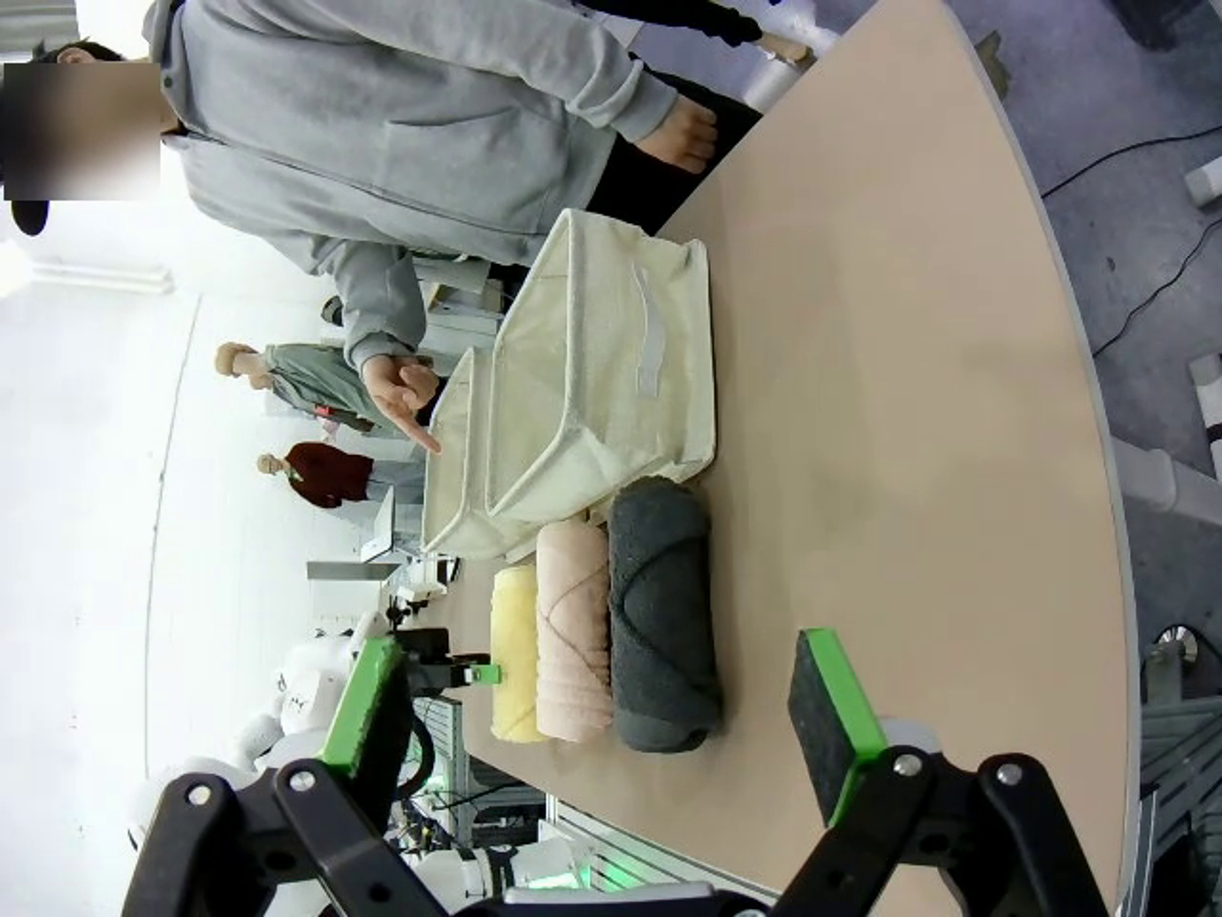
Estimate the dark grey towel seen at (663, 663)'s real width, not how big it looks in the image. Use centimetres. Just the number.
7.3
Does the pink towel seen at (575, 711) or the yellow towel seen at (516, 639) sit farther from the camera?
yellow towel
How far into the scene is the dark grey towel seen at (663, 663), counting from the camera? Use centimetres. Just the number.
48.4
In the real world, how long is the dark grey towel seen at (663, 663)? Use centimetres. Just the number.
20.6
